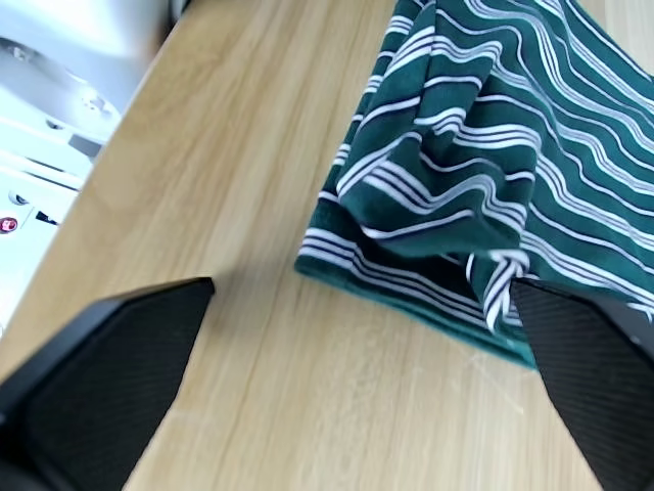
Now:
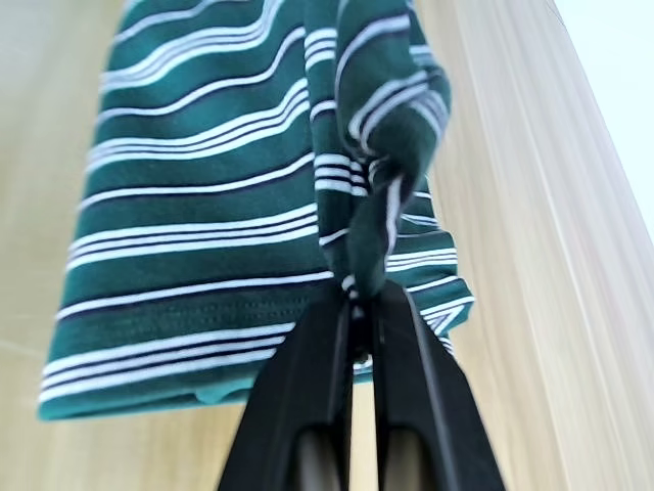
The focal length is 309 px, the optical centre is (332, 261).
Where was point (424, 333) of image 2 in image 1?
on the gripper
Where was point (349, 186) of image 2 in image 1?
moved
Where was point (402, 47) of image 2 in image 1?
moved
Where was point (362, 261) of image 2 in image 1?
moved
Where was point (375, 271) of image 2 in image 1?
moved
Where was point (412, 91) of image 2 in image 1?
moved
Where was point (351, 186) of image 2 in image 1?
moved
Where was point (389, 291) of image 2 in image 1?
on the gripper
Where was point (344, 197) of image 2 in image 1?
moved
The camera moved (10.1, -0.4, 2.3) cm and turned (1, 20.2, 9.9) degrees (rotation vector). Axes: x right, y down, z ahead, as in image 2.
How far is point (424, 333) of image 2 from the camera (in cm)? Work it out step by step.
In image 1: it moves with the camera, so can't triangulate
Depth by eye ≈ 6.8 cm
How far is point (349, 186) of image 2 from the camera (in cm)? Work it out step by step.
In image 1: it moved, so can't triangulate
Depth by eye ≈ 8.1 cm
